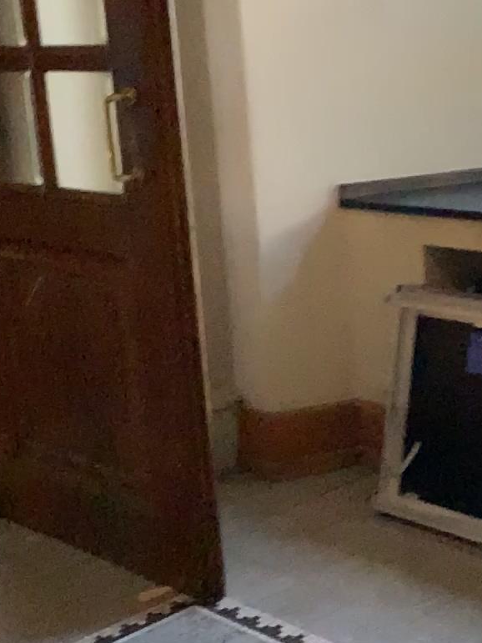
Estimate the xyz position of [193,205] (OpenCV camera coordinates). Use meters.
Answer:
(-0.15, -0.37, 4.32)

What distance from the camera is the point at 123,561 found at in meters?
3.76

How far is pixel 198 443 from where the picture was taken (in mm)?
3456

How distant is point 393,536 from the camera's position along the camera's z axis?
375cm

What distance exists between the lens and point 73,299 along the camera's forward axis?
3.75m

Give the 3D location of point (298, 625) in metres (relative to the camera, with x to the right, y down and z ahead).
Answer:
(0.14, 0.75, 3.31)

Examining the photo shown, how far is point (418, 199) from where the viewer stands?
13.5 ft

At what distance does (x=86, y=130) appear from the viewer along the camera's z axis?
12.8 ft

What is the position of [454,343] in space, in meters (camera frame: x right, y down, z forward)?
(0.62, 0.06, 3.82)

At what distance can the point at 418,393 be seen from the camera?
389 cm

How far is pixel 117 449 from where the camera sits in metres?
3.73

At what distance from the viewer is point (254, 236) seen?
427 cm
